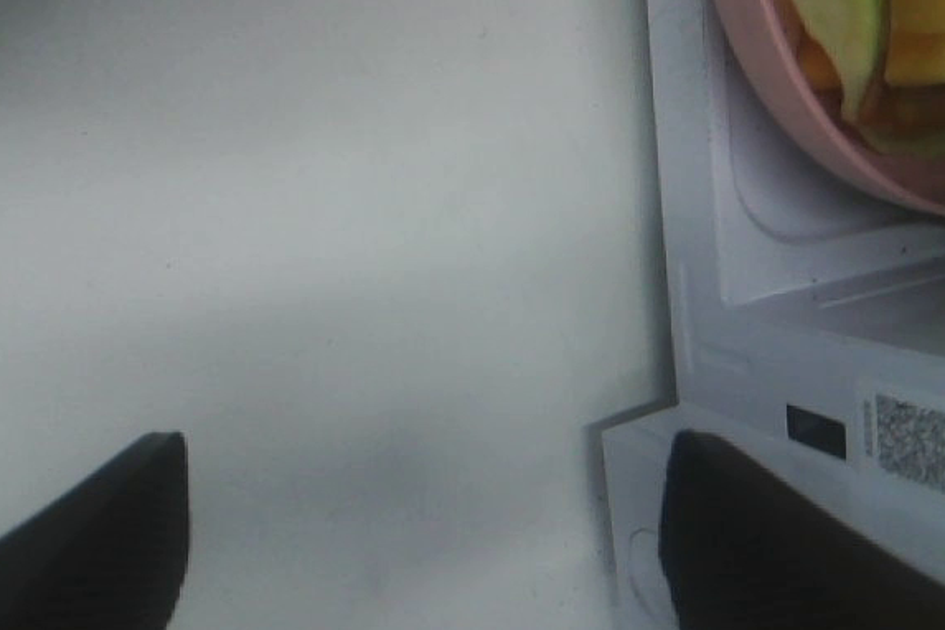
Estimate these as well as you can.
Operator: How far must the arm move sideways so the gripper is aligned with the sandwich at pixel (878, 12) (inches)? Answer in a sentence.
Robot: For the fingers to line up with the sandwich at pixel (878, 12), the hand should shift 5.4in to the right.
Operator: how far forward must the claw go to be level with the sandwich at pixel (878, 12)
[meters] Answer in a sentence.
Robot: Looking down the gripper's axis, the fingertips are behind the sandwich at pixel (878, 12) by 0.156m.
